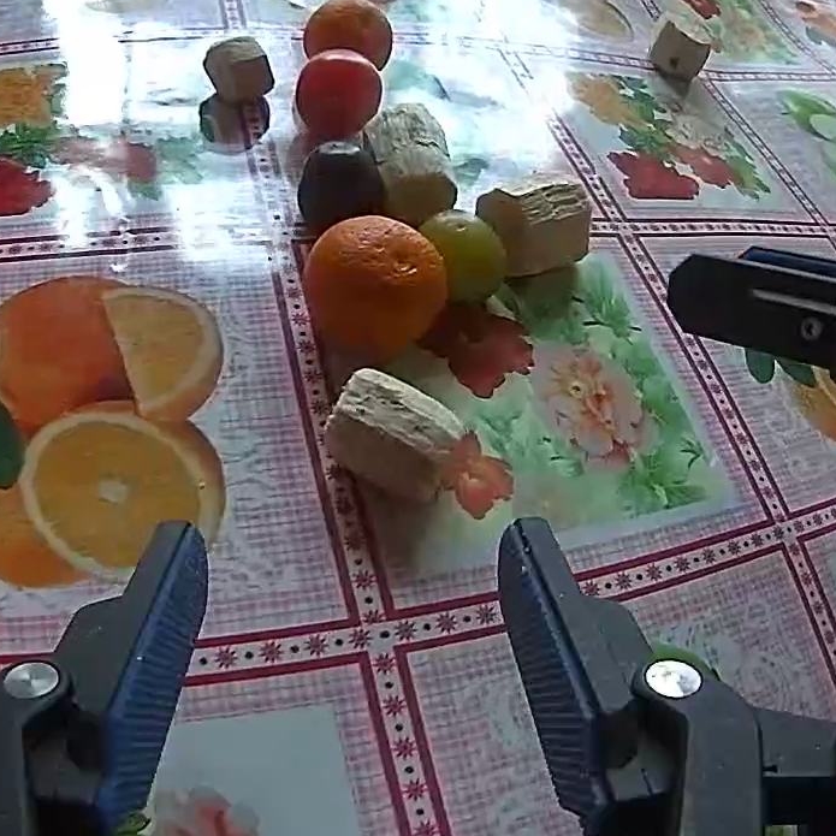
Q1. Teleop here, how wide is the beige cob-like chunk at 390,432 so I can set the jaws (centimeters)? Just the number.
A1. 2.7

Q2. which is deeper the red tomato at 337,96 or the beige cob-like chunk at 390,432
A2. red tomato

